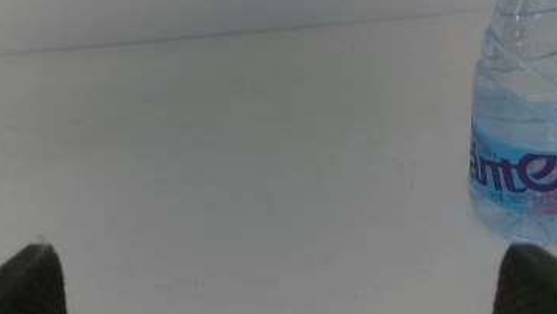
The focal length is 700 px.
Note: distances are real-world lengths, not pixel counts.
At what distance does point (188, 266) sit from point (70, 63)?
0.282 meters

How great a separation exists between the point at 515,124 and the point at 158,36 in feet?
1.276

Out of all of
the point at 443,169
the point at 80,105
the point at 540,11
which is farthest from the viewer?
the point at 80,105

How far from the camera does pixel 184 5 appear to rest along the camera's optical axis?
0.620 metres

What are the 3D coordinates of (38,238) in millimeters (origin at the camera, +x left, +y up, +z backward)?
(136, -46, -398)

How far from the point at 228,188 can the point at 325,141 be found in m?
0.078

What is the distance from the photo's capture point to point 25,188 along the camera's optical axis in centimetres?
44.0

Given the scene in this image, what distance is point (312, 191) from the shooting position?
42.0 centimetres

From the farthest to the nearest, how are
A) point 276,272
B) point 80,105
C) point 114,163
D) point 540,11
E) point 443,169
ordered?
1. point 80,105
2. point 114,163
3. point 443,169
4. point 276,272
5. point 540,11

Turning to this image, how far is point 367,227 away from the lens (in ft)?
1.279

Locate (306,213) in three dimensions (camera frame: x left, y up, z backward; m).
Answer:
(-0.016, -0.032, -0.404)

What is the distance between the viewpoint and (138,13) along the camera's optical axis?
24.55 inches

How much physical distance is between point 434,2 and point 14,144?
37.0 centimetres

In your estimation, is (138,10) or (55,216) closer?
(55,216)

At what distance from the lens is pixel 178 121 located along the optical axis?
49.9 centimetres

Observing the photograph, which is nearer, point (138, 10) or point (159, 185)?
point (159, 185)

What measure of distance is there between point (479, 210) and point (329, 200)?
0.083 metres

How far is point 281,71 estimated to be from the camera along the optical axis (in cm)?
55.4

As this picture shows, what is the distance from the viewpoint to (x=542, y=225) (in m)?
0.352

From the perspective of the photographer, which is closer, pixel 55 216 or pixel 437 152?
pixel 55 216

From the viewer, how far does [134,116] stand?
0.509 m

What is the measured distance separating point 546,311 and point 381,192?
12.35 inches

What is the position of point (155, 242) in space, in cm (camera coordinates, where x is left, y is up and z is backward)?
(6.8, -4.7, -39.0)
